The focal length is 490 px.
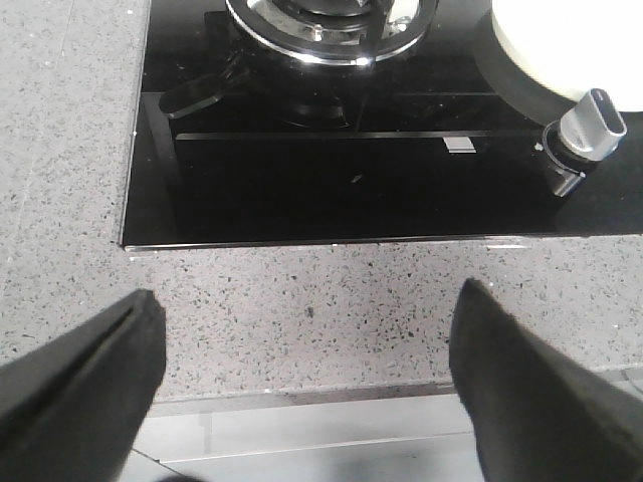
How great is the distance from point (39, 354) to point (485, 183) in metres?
0.308

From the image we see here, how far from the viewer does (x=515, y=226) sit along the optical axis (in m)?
0.323

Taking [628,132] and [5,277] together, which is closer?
[5,277]

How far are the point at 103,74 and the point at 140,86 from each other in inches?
1.16

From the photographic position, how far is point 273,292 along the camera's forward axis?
0.284m

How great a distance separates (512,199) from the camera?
1.093 ft

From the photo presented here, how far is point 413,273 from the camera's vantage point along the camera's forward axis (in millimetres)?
299

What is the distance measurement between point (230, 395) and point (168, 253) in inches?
3.54

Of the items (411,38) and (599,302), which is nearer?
(599,302)

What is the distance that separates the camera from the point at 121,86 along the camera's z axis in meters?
0.353

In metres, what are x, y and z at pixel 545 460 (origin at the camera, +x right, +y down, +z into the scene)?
(0.035, 0.038, 0.077)

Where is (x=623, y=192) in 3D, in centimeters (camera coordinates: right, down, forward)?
(20.9, -1.8, 34.5)

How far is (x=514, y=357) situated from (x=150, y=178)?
27.3 cm

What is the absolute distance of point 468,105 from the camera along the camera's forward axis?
37.4cm

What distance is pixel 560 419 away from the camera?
7.5 centimetres

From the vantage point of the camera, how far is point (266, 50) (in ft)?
1.248

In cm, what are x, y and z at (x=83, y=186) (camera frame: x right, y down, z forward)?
(-14.8, -2.0, 30.9)

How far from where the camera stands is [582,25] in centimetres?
43.1

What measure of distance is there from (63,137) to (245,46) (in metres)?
0.148

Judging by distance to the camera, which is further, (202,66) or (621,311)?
(202,66)

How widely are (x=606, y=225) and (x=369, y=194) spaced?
159 mm

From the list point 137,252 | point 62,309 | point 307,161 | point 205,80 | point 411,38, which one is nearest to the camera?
point 62,309

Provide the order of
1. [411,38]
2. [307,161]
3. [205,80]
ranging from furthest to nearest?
[411,38], [205,80], [307,161]
